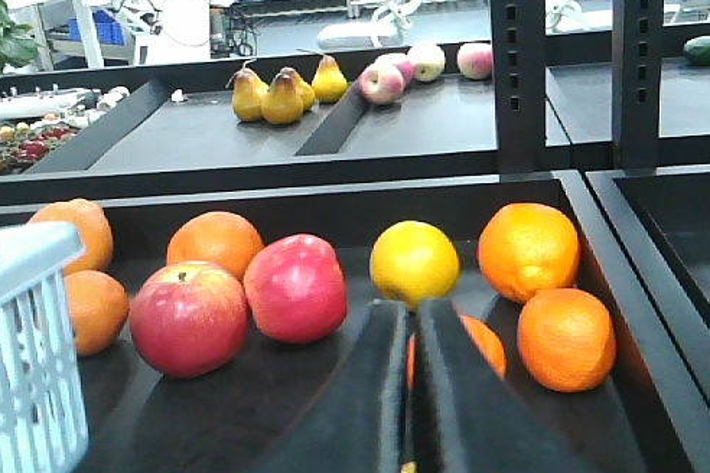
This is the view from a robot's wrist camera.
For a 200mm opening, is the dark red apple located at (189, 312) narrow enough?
Yep.
